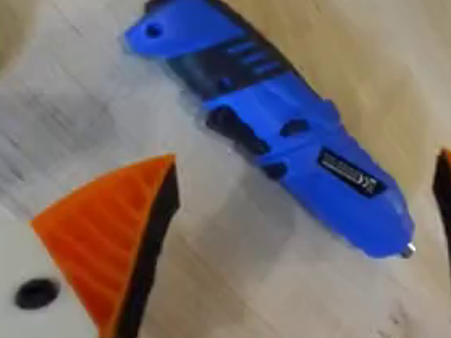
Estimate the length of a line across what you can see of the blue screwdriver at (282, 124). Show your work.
Physical size ~ 4.6 cm
Edge pixels: (250, 158), (315, 92)
Apparent size = sqrt((315 - 250)**2 + (158 - 92)**2) = 93 px
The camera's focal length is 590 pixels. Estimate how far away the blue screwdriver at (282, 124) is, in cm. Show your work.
Distance = focal length * physical size / apparent size = 590 * 4.6 / 93 = 29.2 cm
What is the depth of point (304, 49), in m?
0.34
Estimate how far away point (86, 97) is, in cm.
27.0
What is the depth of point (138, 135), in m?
0.29
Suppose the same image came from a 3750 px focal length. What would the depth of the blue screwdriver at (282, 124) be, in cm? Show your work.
Distance = focal length * physical size / apparent size = 3750 * 4.6 / 93 = 185.5 cm
